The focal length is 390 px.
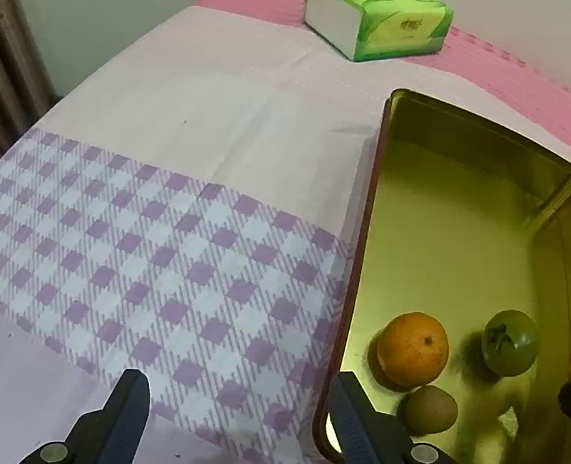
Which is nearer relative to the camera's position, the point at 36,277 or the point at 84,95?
the point at 36,277

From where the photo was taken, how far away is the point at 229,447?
159mm

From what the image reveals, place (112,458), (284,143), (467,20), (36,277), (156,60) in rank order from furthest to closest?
(467,20)
(156,60)
(284,143)
(36,277)
(112,458)

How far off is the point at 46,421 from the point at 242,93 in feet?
0.889

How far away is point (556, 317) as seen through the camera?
8.46 inches

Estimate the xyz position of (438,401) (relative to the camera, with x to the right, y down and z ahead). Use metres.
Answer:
(0.076, 0.078, 0.161)

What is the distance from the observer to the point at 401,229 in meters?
0.236

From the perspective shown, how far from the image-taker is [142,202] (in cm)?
23.1

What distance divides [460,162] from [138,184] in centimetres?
23.8

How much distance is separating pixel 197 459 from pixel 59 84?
1.080 metres

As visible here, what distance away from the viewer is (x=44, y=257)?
0.205 metres

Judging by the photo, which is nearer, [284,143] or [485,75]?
[284,143]

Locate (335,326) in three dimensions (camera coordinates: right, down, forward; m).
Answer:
(0.027, 0.049, 0.198)

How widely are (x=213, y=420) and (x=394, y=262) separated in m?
0.135

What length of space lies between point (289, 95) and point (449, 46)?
25.3 cm

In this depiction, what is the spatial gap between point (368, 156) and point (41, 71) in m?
1.014

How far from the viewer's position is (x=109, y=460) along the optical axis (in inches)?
2.72

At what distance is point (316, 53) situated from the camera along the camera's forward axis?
1.140 feet

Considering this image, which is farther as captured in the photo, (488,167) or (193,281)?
(488,167)

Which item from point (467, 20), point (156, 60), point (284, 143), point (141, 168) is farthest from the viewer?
point (467, 20)

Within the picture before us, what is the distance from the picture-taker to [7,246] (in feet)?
0.675

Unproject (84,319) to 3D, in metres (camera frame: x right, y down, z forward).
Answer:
(-0.110, 0.046, 0.187)

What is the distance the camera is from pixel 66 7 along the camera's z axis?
2.151 feet
